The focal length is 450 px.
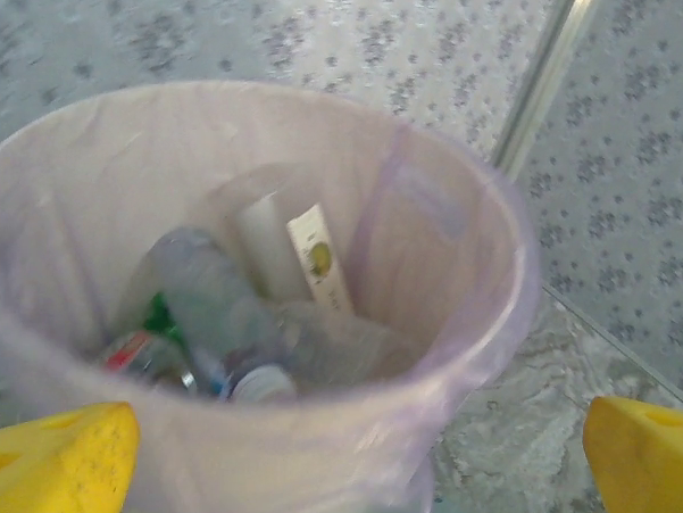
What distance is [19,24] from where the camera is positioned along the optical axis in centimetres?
31.1

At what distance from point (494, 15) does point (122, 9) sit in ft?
1.436

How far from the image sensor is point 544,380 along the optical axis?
0.540m

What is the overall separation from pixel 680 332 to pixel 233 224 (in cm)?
62.4

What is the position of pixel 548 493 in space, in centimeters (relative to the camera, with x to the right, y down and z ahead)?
(20.5, 23.5, 43.3)

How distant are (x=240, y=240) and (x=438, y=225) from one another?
18.6 centimetres

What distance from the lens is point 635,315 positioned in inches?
25.77

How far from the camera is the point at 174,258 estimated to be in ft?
1.087

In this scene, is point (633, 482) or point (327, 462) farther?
point (327, 462)

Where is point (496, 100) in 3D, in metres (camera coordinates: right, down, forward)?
(0.234, -0.236, 0.667)

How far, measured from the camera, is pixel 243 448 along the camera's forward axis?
13.7cm

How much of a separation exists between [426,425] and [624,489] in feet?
0.286

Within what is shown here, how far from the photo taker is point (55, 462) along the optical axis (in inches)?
2.77

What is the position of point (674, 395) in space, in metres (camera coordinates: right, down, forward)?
(0.455, 0.189, 0.591)

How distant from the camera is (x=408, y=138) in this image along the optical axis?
0.312 metres

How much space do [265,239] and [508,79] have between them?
0.472m

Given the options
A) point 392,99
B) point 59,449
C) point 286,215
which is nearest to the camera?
point 59,449

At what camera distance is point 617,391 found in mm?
544

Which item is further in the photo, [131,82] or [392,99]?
[392,99]

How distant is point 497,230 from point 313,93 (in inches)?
6.84

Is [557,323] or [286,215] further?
[557,323]

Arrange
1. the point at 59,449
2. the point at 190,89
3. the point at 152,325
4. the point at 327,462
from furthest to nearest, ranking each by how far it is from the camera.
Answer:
1. the point at 152,325
2. the point at 190,89
3. the point at 327,462
4. the point at 59,449

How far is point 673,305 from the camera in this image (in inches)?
23.92
